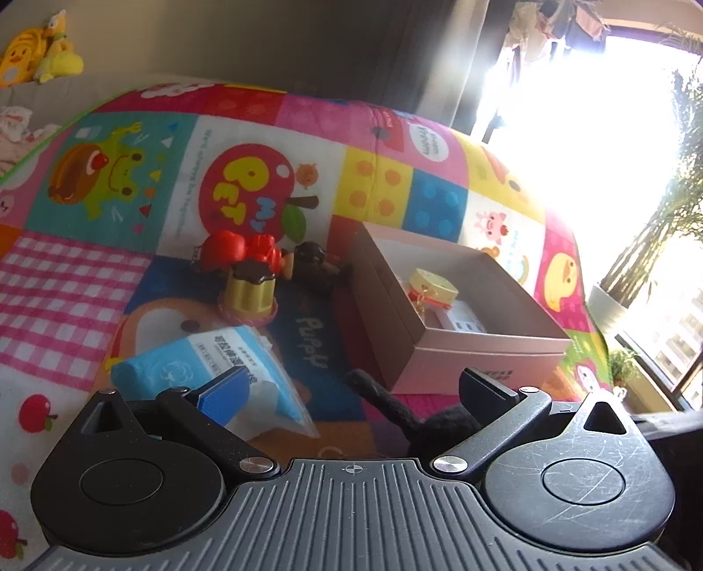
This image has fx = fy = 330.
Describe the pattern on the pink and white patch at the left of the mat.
gingham check
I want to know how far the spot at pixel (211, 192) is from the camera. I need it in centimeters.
35.0 centimetres
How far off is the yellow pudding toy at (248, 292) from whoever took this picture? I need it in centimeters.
26.2 centimetres
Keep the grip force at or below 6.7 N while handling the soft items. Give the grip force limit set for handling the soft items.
6.7 N
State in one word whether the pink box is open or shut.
open
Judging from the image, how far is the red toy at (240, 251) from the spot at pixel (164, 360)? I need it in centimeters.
15.8 centimetres
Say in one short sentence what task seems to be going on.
A gripper seems to be putting small items from a colourful mat into a box.
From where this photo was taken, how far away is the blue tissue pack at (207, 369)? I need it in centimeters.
16.4 centimetres
